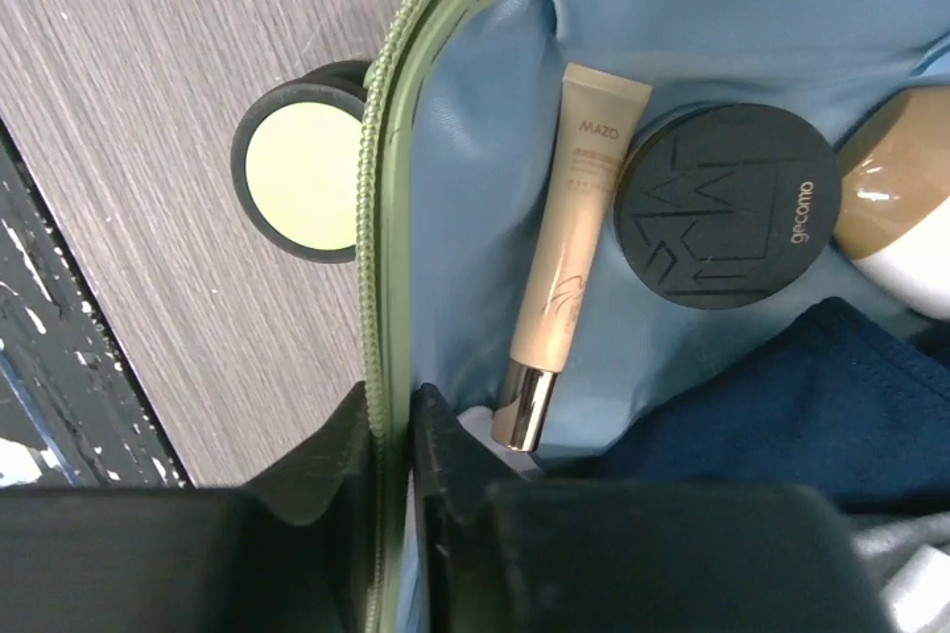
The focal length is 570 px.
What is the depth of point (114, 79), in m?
0.216
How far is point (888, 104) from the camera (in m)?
0.168
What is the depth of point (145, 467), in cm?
29.2
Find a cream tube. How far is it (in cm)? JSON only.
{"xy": [602, 98], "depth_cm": 17.3}
